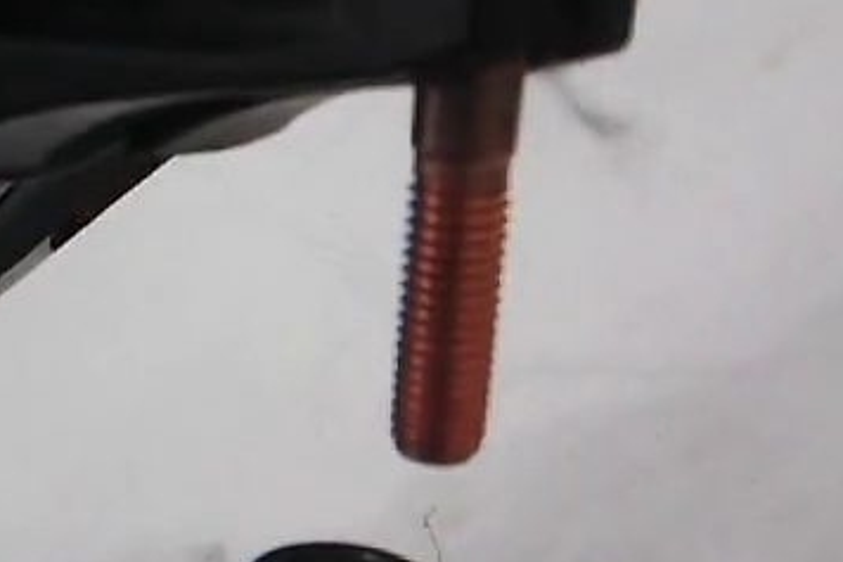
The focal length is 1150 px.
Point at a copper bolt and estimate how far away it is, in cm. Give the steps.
Location: (465, 117)
Endpoints: (429, 463), (471, 74)
Size in the image = √((471 − 429)² + (463 − 74)²) = 391 px
Real size ≈ 3.6 cm
Depth = focal length × real size ÷ size in the image = 1150 × 3.6 ÷ 391 = 10.6 cm
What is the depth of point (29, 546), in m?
0.459
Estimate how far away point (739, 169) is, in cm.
36.8
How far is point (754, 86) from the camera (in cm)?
39.4
